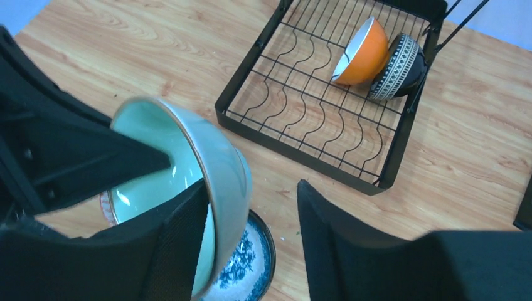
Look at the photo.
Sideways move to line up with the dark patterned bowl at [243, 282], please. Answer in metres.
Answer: left 0.019m
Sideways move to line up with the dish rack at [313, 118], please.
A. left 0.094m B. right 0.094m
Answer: B
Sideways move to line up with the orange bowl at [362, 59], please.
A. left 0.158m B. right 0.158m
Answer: B
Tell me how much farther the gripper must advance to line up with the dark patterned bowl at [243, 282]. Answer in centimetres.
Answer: 0.7cm
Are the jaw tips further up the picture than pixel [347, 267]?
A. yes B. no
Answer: A
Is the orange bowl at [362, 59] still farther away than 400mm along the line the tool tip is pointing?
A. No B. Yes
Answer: A
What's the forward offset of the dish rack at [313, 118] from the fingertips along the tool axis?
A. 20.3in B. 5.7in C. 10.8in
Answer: C
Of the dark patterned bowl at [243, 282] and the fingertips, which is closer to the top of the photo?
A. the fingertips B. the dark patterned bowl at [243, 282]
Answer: A
